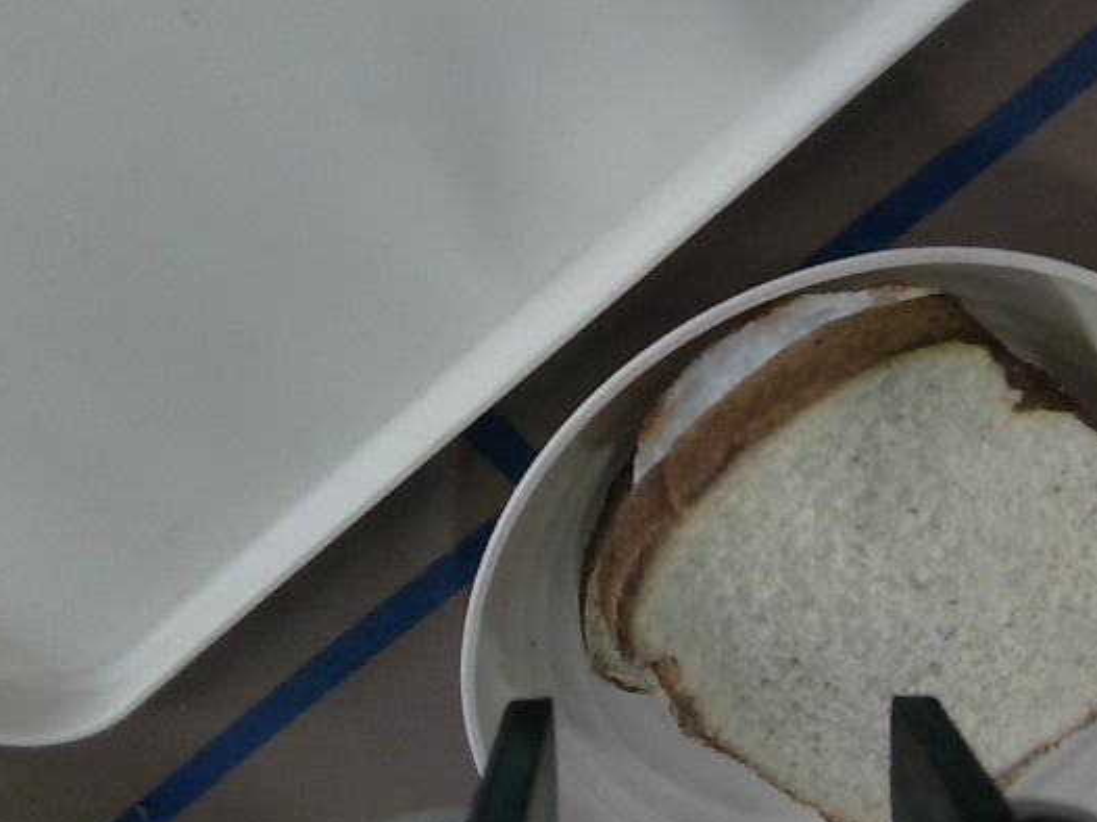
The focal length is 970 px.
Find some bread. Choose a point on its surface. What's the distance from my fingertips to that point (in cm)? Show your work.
Where the fingertips would meet: pixel (719, 747), depth ≈ 16.0 cm
Bread: pixel (897, 514), depth ≈ 18.8 cm
Forward = object depth - fingertip depth = 18.8 - 16.0 = 2.8 cm
Right of the fingertips ≈ 3.6 cm
Down from the fingertips ≈ -3.5 cm
Distance = √(forward² + right² + down²) = √(2.8² + 3.6² + (-3.5)²) = 5.7 cm
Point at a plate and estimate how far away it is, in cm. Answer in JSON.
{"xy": [666, 816], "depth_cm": 25.9}
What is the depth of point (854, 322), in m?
0.180
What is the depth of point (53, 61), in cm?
18.1
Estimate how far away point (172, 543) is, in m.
0.221
